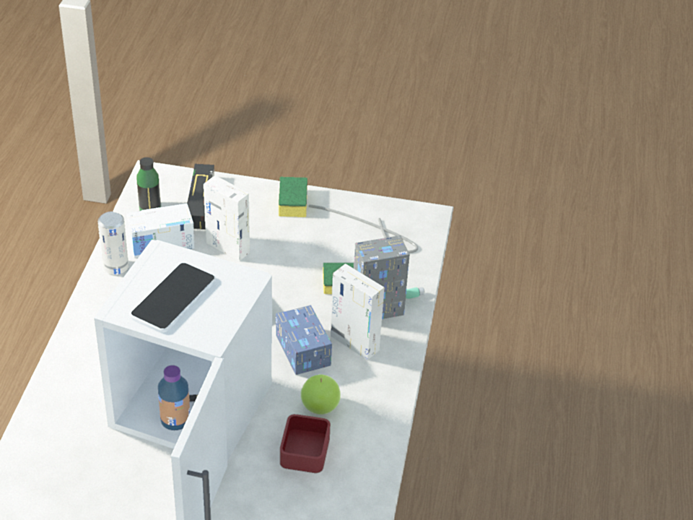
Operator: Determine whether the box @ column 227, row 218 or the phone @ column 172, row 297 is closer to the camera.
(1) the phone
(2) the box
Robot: 1
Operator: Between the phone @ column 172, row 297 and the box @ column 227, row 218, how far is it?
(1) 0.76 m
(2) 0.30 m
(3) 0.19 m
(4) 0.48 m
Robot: 4
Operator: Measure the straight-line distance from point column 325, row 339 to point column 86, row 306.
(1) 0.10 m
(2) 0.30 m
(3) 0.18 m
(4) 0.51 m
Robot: 4
